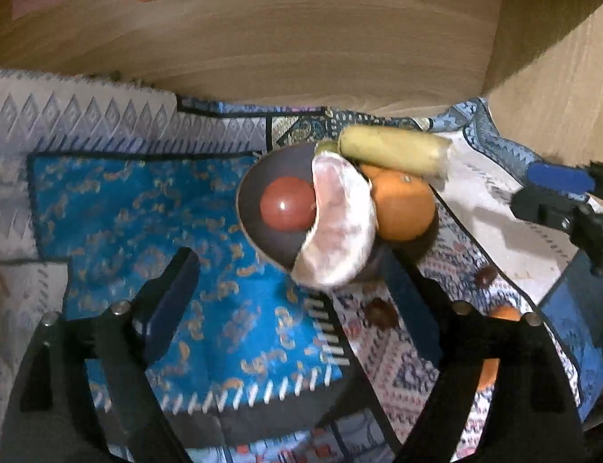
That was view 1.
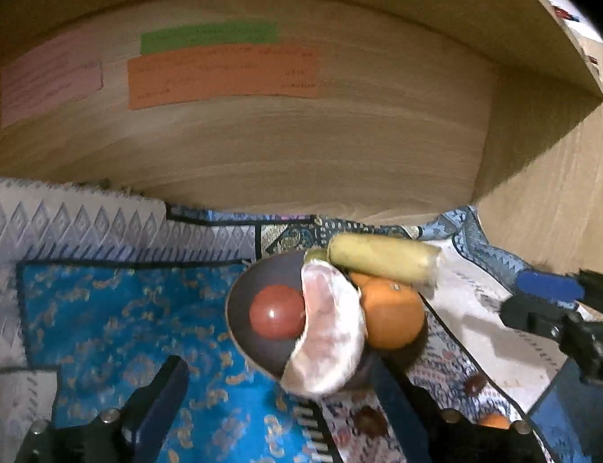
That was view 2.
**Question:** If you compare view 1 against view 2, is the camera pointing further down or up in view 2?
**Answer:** up

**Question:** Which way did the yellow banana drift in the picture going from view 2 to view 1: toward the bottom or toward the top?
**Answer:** toward the top

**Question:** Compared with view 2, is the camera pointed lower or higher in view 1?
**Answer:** lower

